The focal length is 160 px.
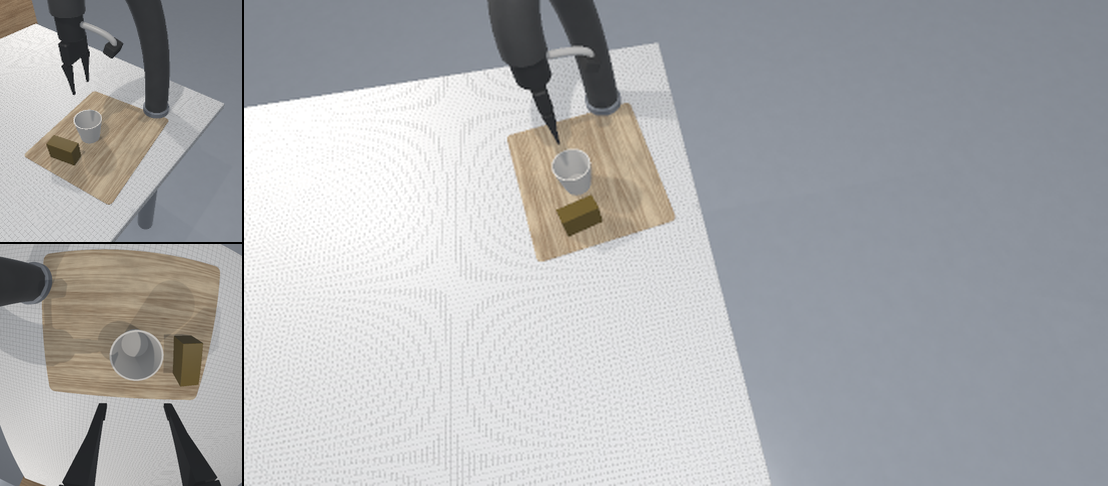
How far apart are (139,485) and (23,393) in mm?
592

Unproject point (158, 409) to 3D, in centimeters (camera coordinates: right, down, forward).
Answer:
(9.2, 11.0, 38.6)

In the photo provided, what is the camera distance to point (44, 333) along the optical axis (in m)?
0.320

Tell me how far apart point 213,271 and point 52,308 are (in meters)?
0.339

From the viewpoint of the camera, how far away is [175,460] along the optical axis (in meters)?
0.479

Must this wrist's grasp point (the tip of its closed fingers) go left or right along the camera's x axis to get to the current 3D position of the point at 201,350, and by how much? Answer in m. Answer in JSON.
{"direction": "right", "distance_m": 0.127}

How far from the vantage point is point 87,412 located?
0.399 m

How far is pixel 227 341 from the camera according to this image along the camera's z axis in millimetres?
310

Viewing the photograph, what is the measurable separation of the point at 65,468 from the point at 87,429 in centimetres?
29.1

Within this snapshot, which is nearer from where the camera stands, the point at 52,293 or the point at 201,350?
the point at 201,350

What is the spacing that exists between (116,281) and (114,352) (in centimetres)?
13.6

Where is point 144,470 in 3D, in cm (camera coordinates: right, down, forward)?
(8.3, 38.8, 50.4)

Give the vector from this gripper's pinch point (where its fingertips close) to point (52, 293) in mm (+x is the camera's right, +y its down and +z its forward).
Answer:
(-155, -184, 132)

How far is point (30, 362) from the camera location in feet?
1.149

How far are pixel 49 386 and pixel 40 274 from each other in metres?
0.254

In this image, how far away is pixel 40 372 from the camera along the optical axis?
1.180 feet

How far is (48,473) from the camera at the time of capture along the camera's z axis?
565 mm

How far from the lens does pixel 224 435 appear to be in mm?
429

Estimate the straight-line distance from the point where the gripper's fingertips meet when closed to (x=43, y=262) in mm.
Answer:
322

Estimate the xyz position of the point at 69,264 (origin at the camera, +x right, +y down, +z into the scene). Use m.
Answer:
(-0.103, -0.196, 0.263)

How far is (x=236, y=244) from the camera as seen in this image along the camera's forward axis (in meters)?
0.842

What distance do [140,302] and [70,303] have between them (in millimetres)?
137
